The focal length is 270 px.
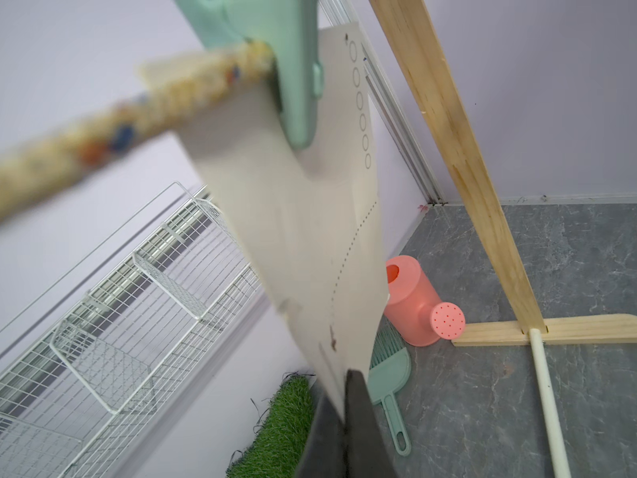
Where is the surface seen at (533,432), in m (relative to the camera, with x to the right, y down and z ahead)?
(0.247, 0.208, 0.290)

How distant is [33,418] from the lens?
15.07 inches

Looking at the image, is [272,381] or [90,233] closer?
[90,233]

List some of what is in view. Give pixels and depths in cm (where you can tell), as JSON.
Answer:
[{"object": "wooden post", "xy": [462, 157], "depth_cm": 20.4}, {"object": "string", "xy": [57, 165]}, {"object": "hanging postcard", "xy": [305, 231]}, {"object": "teal clothespin", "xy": [297, 83], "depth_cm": 6.4}]

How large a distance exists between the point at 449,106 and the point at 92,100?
0.44m

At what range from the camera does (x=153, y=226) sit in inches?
16.68

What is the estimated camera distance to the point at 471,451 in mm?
317

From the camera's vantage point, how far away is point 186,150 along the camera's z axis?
0.05 metres

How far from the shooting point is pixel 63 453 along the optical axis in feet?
1.31

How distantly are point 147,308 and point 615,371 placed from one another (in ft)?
2.01

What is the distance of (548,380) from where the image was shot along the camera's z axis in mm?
293

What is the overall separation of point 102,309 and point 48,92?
0.878 feet

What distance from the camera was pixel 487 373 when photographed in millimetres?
359

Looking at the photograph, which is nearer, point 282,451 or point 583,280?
point 583,280

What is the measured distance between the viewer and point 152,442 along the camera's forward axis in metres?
0.45

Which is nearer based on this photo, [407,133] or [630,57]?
[630,57]

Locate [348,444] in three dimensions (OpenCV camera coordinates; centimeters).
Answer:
(0.7, 4.5, 6.3)

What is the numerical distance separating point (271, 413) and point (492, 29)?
0.70 meters
